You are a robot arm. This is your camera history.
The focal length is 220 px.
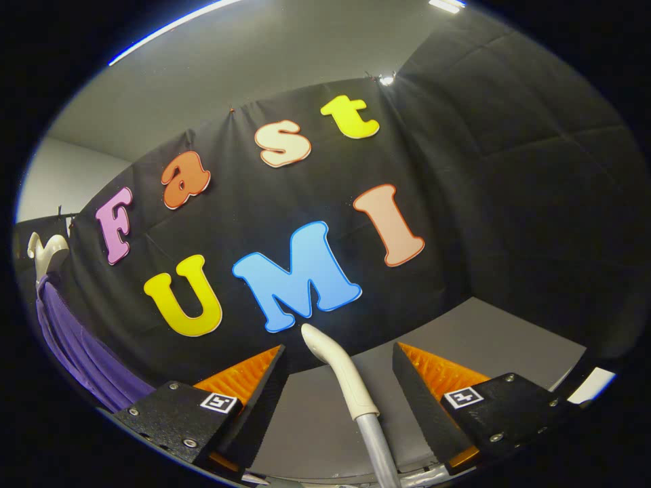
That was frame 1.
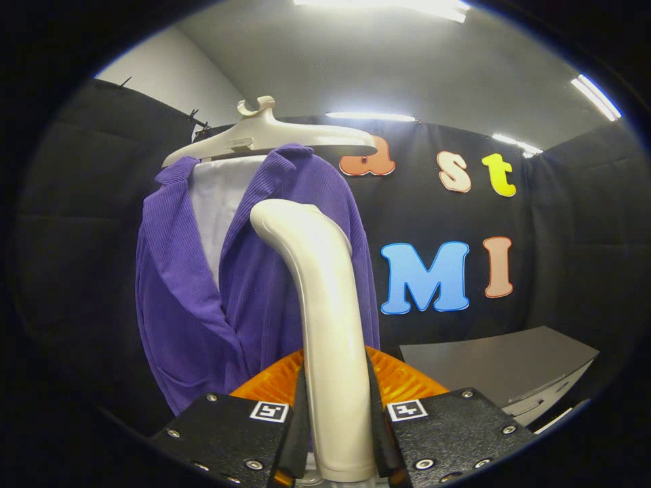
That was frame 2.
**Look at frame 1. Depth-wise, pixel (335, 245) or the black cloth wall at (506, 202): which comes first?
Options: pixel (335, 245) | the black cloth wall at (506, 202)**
the black cloth wall at (506, 202)

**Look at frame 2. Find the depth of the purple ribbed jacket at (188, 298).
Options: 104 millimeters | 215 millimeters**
215 millimeters

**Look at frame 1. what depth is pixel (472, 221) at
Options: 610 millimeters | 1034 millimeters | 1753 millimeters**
610 millimeters

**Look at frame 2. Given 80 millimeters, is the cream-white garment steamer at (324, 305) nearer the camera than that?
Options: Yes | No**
No

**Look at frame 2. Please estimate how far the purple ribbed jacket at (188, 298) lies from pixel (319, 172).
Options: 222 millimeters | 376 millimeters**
222 millimeters

